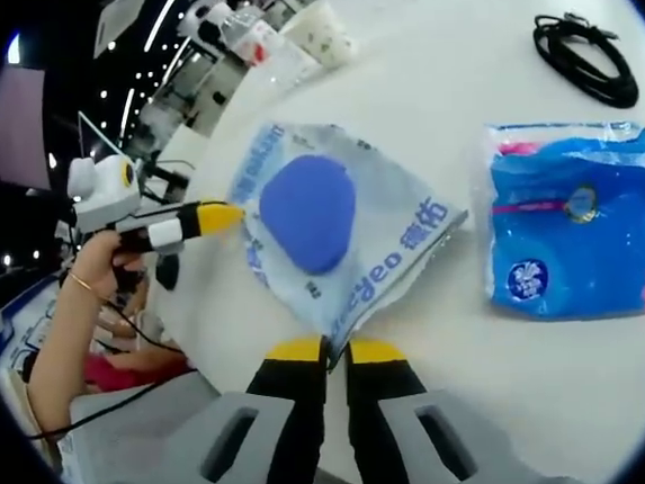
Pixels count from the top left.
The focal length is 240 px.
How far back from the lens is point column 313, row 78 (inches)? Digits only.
10.5

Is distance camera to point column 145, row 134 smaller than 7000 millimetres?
yes

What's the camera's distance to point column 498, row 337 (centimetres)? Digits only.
8.0

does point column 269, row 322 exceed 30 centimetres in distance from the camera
no

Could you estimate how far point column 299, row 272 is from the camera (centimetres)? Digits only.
16.3

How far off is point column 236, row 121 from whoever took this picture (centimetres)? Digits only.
41.0

